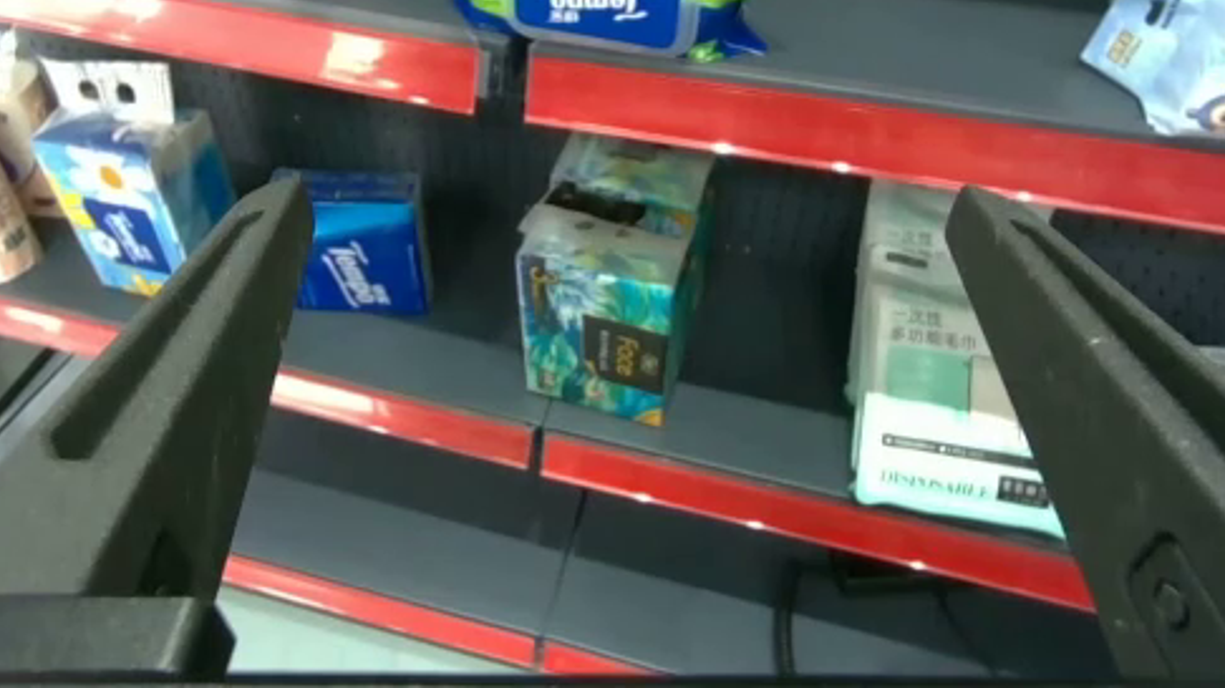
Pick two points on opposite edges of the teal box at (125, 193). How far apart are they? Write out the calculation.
Real span ≈ 15.8 cm
Edge pixels: (72, 220), (216, 148)
Span in the image = √((216 − 72)² + (220 − 148)²) = 161 px
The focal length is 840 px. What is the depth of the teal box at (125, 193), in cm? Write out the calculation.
Depth = focal length × real span / span in the image = 840 × 15.8 / 161 = 82.4 cm
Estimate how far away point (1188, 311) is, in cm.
82.0
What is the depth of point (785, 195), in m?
0.882
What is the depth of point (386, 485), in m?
1.111
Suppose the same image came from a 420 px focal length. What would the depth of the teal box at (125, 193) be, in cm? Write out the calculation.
Depth = focal length × real span / span in the image = 420 × 15.8 / 161 = 41.2 cm
